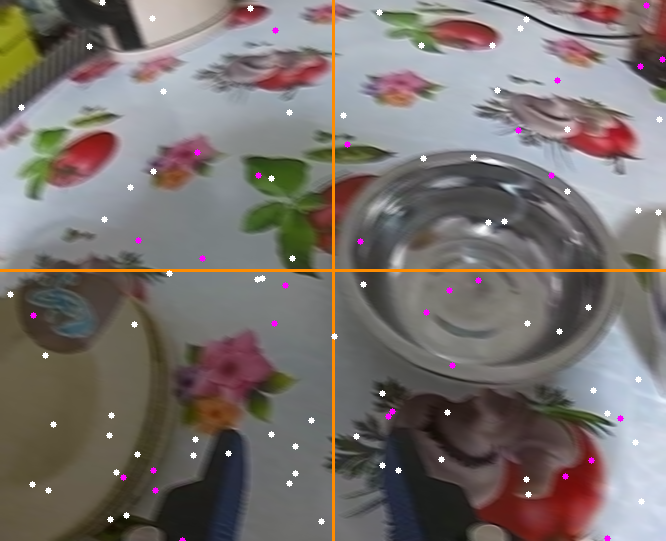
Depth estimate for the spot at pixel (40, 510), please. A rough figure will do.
17 cm
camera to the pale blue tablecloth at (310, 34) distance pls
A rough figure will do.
44 cm
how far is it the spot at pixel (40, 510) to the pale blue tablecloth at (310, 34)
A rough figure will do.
44 cm
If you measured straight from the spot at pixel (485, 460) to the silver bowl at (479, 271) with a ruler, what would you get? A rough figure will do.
10 cm
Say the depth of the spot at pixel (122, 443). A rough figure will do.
18 cm
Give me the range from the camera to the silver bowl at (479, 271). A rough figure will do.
25 cm
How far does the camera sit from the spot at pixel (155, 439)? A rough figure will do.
20 cm
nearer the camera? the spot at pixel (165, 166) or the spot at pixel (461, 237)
the spot at pixel (461, 237)
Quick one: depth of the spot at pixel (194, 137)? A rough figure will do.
35 cm
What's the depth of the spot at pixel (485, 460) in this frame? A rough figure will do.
19 cm
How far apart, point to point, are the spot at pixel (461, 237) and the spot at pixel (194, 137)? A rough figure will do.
21 cm
